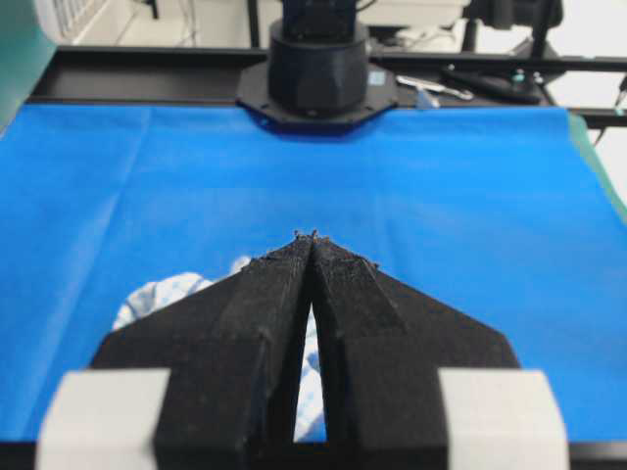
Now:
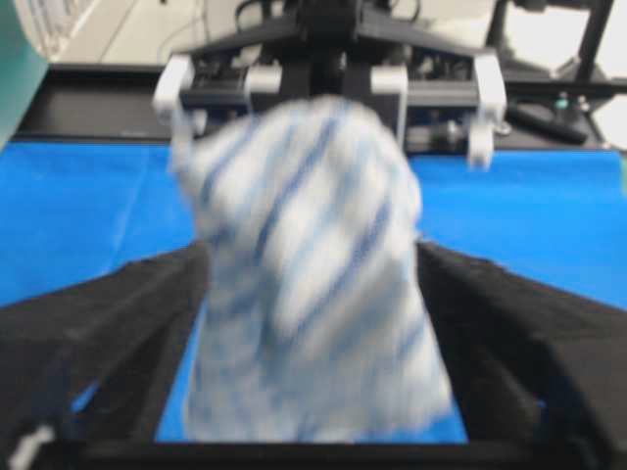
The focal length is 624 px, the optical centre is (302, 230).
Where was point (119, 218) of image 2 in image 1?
[124, 161]
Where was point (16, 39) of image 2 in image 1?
[29, 19]
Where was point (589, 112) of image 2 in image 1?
[543, 84]
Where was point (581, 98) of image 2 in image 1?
[536, 73]
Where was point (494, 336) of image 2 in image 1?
on the gripper
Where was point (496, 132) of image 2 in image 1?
[459, 98]
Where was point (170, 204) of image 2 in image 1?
[170, 150]
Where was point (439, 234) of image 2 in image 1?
[407, 170]
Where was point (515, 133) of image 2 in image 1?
[477, 98]
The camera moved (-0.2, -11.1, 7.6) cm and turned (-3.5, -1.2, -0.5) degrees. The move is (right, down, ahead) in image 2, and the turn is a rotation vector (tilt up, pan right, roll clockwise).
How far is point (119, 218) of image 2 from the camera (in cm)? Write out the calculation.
In image 1: (124, 161)
Lens distortion: small
With the camera's turn undone = (124, 161) rotated by (3.5, 1.2, 0.5) degrees = (137, 121)
Parallax in y = 121 − 218 = -97 px
Pixels from centre = 121 − 230 = -109 px
Depth = (focal length × move down − pixels from centre × move ahead) ÷ parallax = (624 × (-11.1) − (-109) × 7.6) ÷ (-97) = (-6926.4 − (-828.4)) ÷ (-97) = -6098 ÷ (-97) = 62.9 cm
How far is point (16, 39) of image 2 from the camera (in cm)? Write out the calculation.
In image 1: (29, 19)
Lens distortion: small
With the camera's turn undone = (29, 19) rotated by (3.5, 1.2, 0.5) degrees = (40, -25)
Parallax in y = -25 − 39 = -64 px
Pixels from centre = -25 − 230 = -255 px
Depth = (focal length × move down − pixels from centre × move ahead) ÷ parallax = (624 × (-11.1) − (-255) × 7.6) ÷ (-64) = (-6926.4 − (-1938)) ÷ (-64) = -4988.4 ÷ (-64) = 77.9 cm
